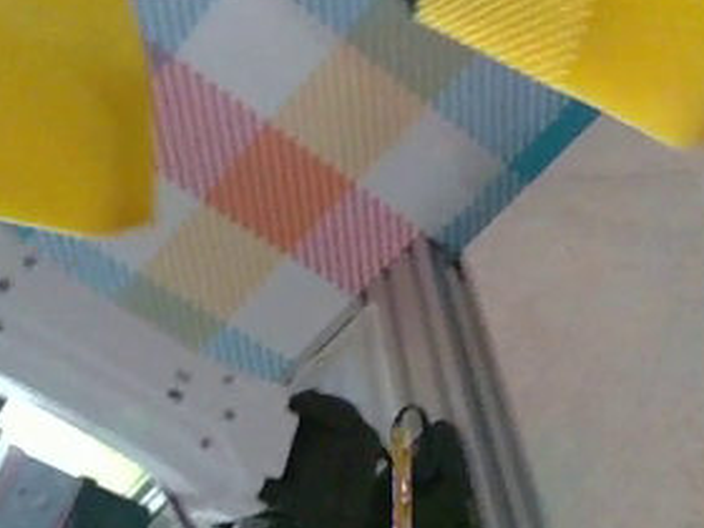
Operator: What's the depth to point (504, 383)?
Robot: About 622 mm.
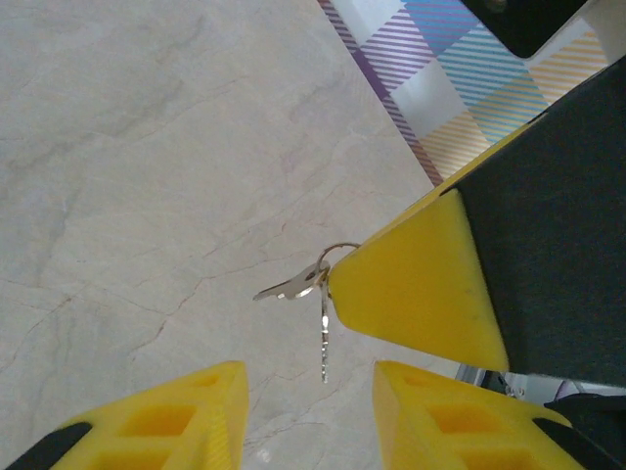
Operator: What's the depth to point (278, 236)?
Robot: About 328 mm.
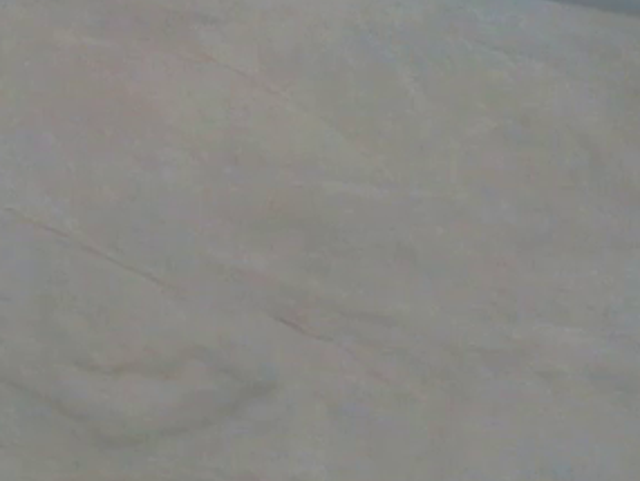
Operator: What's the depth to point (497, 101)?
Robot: About 415 mm.
